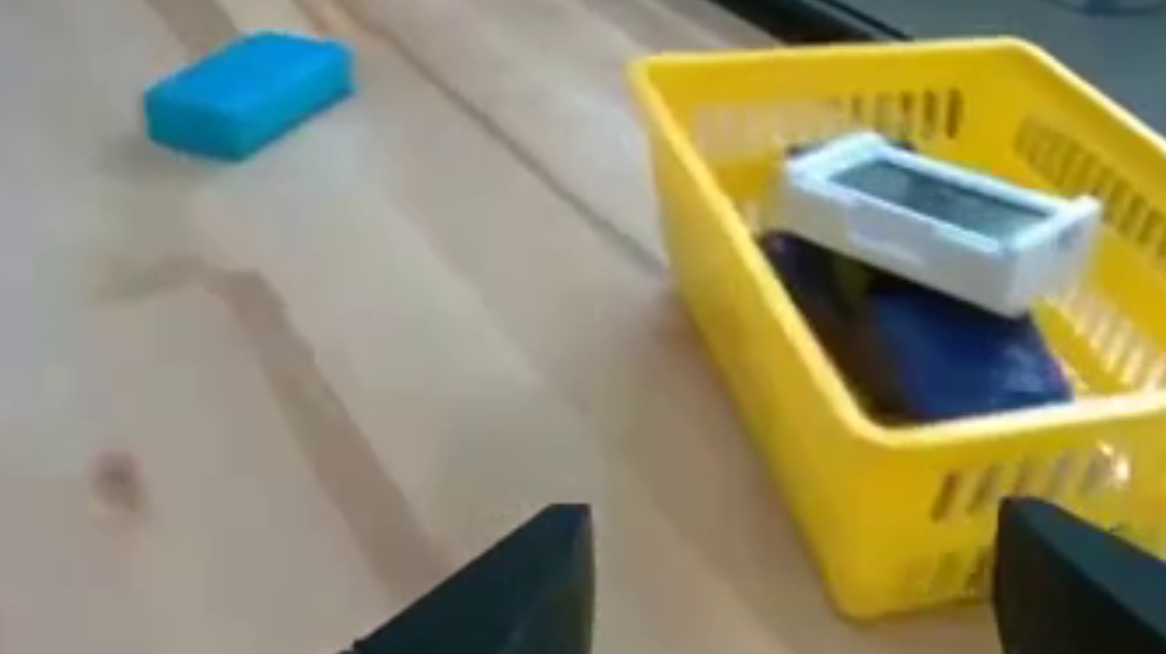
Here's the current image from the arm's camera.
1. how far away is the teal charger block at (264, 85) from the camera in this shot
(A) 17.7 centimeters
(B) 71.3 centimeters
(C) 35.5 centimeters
(C)
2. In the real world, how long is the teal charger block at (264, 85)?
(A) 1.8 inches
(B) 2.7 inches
(B)
